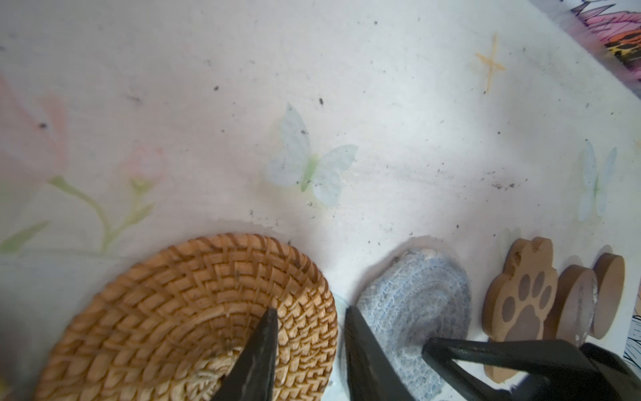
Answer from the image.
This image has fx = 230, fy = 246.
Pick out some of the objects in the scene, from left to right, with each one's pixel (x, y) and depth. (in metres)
1. woven wicker placemat: [172, 326]; 0.080 m
2. gray round coaster: [425, 294]; 0.139 m
3. wooden paw coaster: [517, 302]; 0.194 m
4. wooden paw coaster: [571, 315]; 0.241 m

